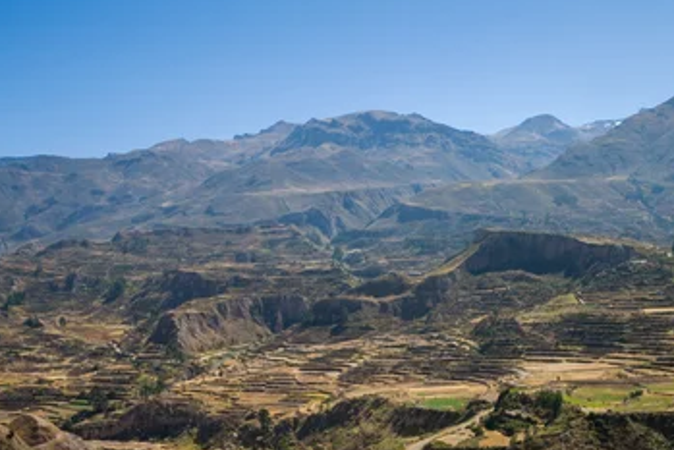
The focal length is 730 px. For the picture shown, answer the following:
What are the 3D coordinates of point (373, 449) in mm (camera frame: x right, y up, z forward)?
(3951, -23904, 76489)

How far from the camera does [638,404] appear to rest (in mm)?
69155

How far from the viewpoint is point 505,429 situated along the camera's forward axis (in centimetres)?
7138

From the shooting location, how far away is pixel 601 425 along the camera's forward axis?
64420mm

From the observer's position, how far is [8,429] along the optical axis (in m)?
50.5

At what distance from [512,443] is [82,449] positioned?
43.3 metres

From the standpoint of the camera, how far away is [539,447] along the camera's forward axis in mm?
63504

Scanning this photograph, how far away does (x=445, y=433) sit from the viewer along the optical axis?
7625 centimetres

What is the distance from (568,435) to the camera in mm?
64315

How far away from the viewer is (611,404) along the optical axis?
7136cm

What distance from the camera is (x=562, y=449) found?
62.3 metres

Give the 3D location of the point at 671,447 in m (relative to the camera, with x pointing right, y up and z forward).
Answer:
(28.61, -18.98, 59.30)

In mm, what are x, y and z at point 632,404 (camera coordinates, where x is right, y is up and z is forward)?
(29377, -17813, 69503)
